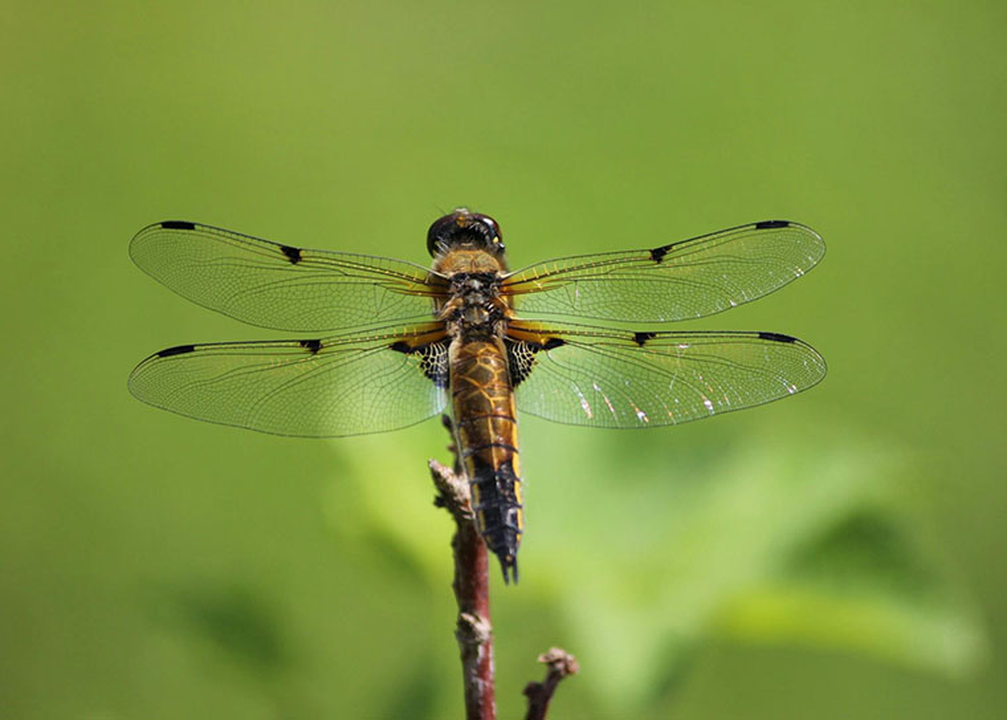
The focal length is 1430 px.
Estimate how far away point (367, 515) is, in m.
0.17
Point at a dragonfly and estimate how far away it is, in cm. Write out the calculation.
Pixel: (473, 341)
Edge pixels: (134, 373), (807, 346)
Span in the image = sqrt((807 - 134)^2 + (373 - 346)^2) = 674 px
Physical span ≈ 7.2 cm
Distance = focal length * physical span / span in the image = 1430 * 7.2 / 674 = 15.3 cm
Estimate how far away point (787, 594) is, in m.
0.16
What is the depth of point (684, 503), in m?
0.17
